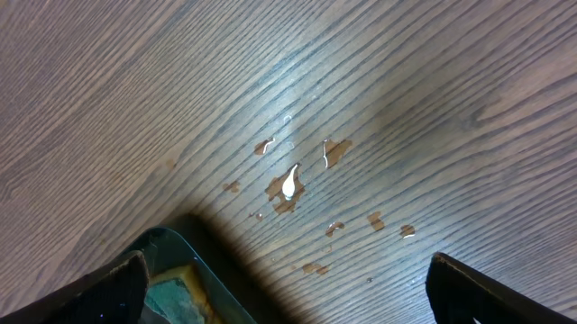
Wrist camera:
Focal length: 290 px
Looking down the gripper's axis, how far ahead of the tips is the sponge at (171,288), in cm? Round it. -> Around 11 cm
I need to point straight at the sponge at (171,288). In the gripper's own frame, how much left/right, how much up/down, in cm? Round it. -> Left 10 cm / down 14 cm
